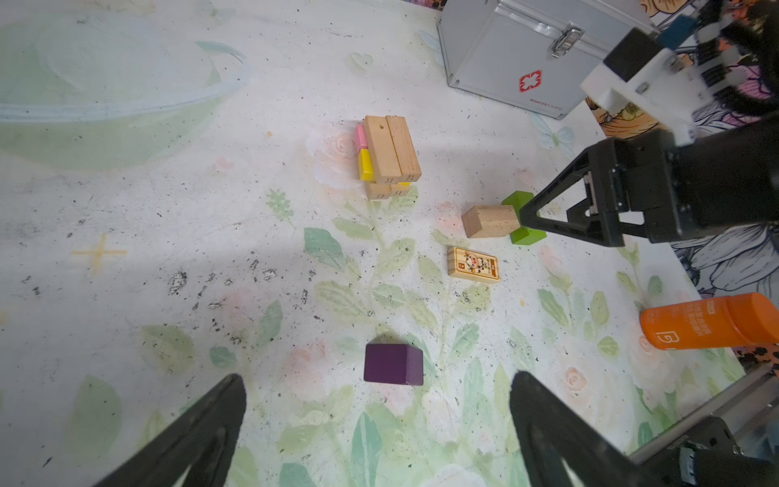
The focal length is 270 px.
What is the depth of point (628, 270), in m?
0.422
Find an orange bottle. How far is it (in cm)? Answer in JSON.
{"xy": [666, 328], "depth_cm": 35.7}
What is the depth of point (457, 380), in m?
0.269
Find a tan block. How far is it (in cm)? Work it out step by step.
Position in the image: (388, 173)
Edges: (374, 116), (390, 183)
Span in pixels = √((390 − 374)² + (183 − 116)²) = 69 px
Real span ≈ 7.8 cm
Distance = focal length × real span / span in pixels = 270 × 7.8 / 69 = 30.5 cm
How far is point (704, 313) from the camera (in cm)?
32.7
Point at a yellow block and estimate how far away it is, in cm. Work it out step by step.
Position in the image: (363, 159)
Edges: (362, 149), (367, 181)
Span in pixels = √((367 − 362)² + (181 − 149)²) = 32 px
Real span ≈ 3.3 cm
Distance = focal length × real span / span in pixels = 270 × 3.3 / 32 = 27.8 cm
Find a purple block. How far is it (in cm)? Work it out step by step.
Position in the image: (393, 360)
Edges: (364, 361), (423, 365)
Span in pixels = √((423 − 364)² + (365 − 361)²) = 59 px
Real span ≈ 5.3 cm
Distance = focal length × real span / span in pixels = 270 × 5.3 / 59 = 24.3 cm
